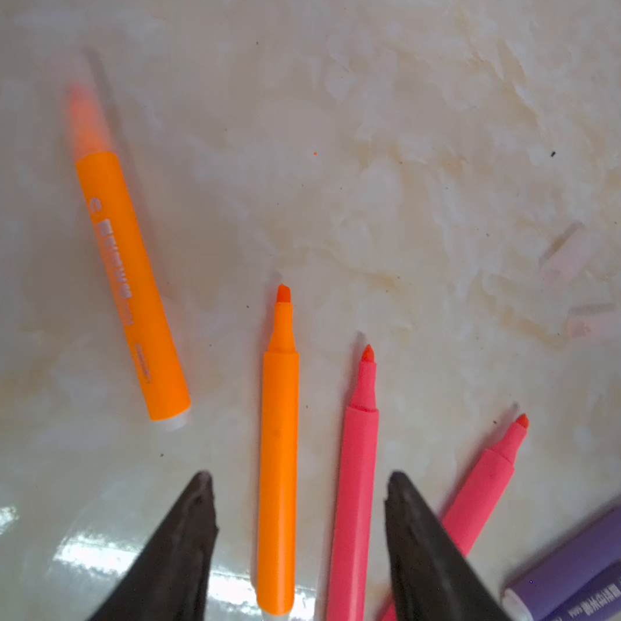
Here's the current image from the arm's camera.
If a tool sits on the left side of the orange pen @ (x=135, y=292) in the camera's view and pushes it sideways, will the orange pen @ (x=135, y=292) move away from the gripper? no
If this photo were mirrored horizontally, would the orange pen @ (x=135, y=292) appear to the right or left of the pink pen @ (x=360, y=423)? right
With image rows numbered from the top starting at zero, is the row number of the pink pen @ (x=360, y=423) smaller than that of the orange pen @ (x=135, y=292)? no
